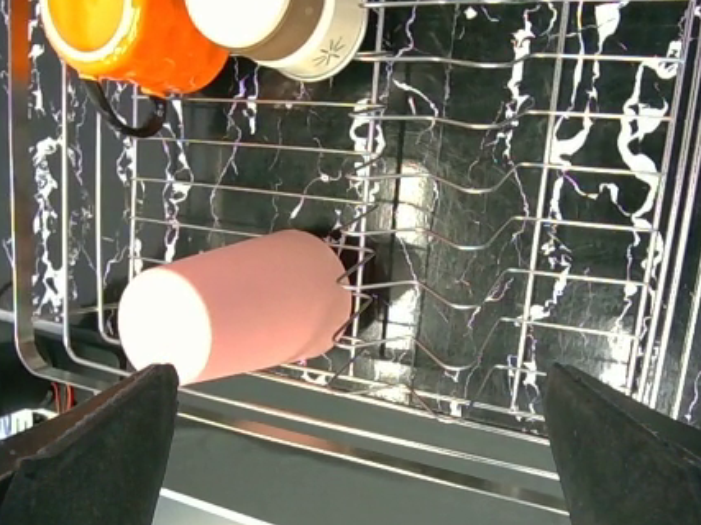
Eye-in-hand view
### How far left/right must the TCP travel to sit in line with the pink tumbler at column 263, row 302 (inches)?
2.0 inches to the left

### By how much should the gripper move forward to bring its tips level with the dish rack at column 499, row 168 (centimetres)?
23.7 centimetres

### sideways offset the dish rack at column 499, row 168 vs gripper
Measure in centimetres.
8.6 centimetres to the right

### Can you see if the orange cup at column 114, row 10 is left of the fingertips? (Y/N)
Y

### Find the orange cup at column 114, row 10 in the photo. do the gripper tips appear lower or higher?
lower

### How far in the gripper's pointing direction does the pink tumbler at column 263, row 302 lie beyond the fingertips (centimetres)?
13.6 centimetres

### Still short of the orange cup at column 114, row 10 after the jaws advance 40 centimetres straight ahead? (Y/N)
N

